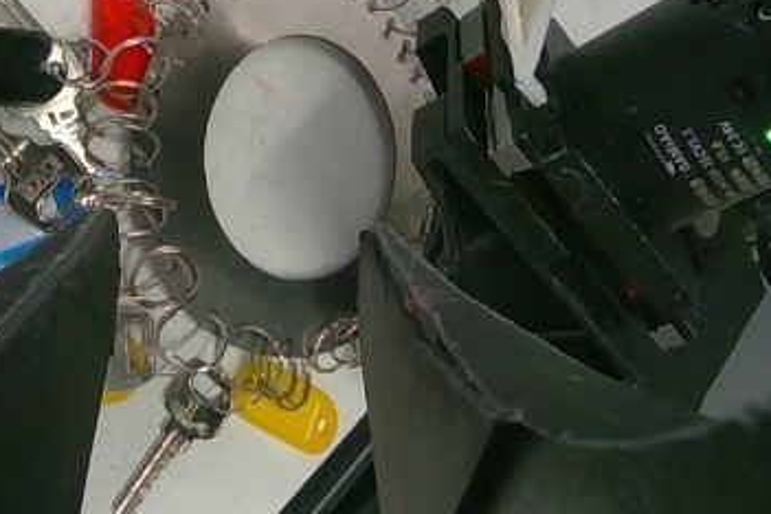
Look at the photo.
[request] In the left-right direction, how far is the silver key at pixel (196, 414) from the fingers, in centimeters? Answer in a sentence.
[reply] The lateral offset of the silver key at pixel (196, 414) from the gripper fingertips is 1.7 centimeters to the left.
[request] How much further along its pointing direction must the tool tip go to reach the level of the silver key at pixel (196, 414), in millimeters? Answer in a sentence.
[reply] The gripper's remaining advance to be level with the silver key at pixel (196, 414) is 27 millimeters.
